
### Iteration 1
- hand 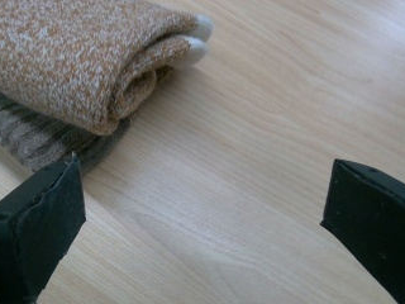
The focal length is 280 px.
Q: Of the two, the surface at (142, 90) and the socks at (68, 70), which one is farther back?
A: The surface at (142, 90).

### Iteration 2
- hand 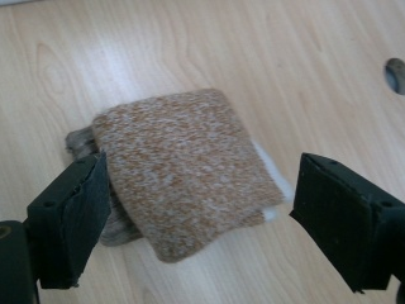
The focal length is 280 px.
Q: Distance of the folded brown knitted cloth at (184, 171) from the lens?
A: The folded brown knitted cloth at (184, 171) sits about 15.9 cm away.
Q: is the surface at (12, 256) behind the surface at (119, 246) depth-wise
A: No.
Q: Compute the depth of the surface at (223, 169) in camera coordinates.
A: It's roughly 17.5 cm from the lens.

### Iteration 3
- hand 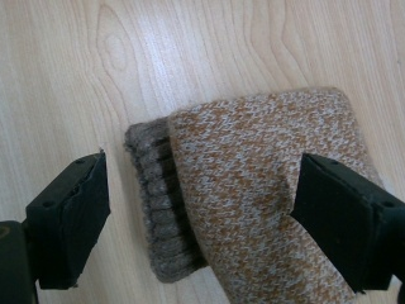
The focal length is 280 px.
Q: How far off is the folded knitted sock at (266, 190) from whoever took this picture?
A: Maybe 10.7 cm.

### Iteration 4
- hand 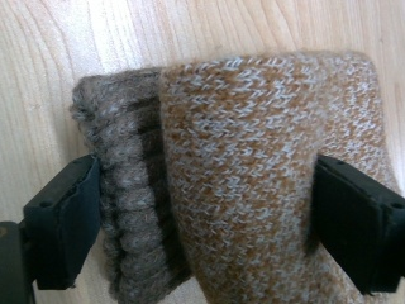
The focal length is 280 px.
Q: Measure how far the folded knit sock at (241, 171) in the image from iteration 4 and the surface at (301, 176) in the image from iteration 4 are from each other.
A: I get 1.8 cm.
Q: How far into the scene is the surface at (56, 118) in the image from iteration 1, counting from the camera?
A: 13.9 cm or so.
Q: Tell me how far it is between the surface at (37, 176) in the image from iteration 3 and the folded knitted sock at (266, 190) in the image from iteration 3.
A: I get 12.9 cm.
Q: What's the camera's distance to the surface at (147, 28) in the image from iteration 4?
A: I'd say 13.0 cm.
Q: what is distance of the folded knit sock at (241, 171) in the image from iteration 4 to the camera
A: Depth: 6.7 cm.
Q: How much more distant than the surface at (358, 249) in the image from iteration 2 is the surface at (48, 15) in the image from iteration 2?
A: 14.5 cm more distance.
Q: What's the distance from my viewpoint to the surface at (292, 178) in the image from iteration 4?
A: Roughly 7.2 cm from the viewpoint.
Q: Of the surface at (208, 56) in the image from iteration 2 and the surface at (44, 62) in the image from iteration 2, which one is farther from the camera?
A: The surface at (208, 56) in the image from iteration 2.
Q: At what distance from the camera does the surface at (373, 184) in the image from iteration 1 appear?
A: I'd say 7.8 cm.
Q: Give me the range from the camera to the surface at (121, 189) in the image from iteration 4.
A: About 8.0 cm from the camera.
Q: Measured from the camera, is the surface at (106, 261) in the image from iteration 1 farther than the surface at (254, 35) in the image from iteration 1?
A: No.
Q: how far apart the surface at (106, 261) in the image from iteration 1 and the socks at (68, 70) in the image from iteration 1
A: My estimate is 10.8 cm.
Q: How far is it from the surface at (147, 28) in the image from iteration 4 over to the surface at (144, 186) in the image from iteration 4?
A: About 8.5 cm apart.
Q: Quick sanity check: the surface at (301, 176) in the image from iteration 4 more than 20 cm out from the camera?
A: No.
